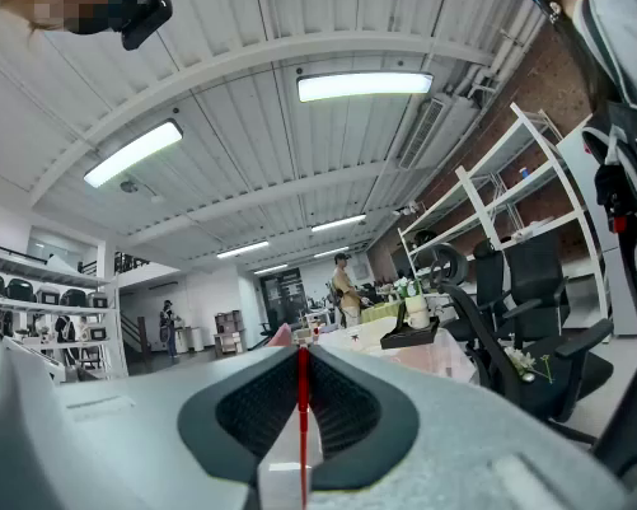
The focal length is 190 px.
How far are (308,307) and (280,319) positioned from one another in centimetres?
88.0

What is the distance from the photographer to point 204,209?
273.4 cm

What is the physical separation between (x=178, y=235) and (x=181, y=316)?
9.364ft

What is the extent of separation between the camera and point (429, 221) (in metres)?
3.241

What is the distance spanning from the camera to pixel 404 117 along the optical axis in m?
1.936

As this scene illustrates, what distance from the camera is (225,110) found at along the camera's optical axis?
144.8 centimetres

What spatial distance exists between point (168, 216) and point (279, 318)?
12.556 feet

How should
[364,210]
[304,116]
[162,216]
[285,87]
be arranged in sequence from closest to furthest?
1. [285,87]
2. [304,116]
3. [162,216]
4. [364,210]

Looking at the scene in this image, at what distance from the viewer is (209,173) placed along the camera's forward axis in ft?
7.089

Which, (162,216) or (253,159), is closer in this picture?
(253,159)

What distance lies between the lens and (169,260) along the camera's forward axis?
3.992 meters

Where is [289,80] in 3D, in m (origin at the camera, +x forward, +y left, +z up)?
(1.363, 0.243, 1.578)

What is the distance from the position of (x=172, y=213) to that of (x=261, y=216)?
1.631 meters

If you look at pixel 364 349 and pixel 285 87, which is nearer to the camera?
pixel 364 349

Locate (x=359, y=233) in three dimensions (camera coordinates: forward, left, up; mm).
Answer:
(5646, -1214, 643)

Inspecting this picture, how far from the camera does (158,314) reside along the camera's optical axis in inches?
180.20

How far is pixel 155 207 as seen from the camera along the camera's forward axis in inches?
92.15

